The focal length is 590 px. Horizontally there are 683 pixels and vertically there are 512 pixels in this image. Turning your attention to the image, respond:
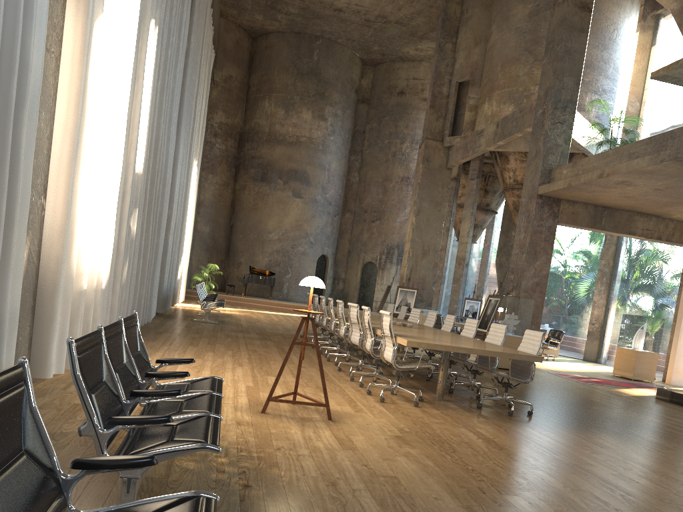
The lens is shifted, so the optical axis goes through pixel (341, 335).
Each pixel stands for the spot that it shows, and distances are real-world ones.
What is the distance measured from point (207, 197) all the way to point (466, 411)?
2053 centimetres

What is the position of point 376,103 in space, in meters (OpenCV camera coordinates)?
(1.60, -10.58, 26.77)

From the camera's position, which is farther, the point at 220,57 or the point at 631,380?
the point at 220,57

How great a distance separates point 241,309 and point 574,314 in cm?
2563

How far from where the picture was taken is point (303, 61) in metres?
24.6

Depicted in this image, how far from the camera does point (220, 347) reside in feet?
31.0

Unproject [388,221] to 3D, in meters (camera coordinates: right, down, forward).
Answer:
(2.11, -5.10, 26.33)

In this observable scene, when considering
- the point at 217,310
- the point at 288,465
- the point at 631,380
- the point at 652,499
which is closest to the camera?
the point at 288,465

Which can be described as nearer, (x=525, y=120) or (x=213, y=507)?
(x=213, y=507)

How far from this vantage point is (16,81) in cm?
340

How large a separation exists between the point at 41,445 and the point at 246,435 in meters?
2.62

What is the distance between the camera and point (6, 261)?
3.75 m

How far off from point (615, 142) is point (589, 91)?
410 cm

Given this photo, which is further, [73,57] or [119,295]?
[119,295]

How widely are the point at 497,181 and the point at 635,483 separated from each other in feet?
59.8

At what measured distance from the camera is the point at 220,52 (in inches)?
955

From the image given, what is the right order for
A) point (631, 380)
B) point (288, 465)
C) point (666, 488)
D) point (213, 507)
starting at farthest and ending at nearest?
point (631, 380) > point (666, 488) > point (288, 465) > point (213, 507)

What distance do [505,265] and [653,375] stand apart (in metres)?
7.55

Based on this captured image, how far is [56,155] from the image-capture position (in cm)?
492

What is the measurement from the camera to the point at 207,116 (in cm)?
2382

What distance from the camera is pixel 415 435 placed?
5.27 m

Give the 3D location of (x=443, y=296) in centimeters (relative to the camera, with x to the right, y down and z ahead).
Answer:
(492, -187, 2818)

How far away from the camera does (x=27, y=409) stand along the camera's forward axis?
6.22ft
